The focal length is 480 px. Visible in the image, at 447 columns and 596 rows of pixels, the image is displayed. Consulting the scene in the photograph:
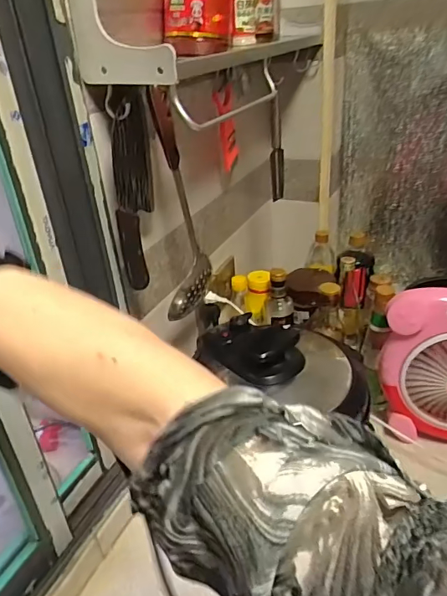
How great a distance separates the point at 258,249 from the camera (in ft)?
3.993

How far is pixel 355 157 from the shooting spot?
1.275m

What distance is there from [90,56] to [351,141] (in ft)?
2.885

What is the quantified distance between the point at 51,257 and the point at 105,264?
6.9cm

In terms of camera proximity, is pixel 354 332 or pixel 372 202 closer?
pixel 354 332

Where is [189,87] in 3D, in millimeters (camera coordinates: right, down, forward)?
(-60, -370, 839)

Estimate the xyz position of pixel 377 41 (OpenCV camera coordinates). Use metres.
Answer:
(0.353, -0.589, 1.095)

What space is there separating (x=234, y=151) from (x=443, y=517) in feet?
2.589

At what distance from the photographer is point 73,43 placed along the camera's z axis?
20.75 inches

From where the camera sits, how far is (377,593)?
0.582 ft

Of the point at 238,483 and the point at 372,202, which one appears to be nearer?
the point at 238,483

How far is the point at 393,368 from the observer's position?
889mm

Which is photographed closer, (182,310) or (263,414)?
(263,414)

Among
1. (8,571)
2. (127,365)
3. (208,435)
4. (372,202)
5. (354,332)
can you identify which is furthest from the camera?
(372,202)

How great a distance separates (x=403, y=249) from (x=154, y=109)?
1004 millimetres

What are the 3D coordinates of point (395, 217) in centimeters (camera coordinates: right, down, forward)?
(48.7, -22.9, 135.1)

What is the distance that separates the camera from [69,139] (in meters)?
0.570

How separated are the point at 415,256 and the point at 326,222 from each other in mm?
337

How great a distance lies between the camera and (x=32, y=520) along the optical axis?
622 millimetres

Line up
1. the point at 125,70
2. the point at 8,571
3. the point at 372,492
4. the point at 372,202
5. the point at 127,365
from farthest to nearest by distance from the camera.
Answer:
the point at 372,202 → the point at 8,571 → the point at 125,70 → the point at 127,365 → the point at 372,492

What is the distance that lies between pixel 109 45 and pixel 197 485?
1.582ft

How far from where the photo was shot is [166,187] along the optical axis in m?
0.743

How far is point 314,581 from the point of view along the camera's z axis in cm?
18.6
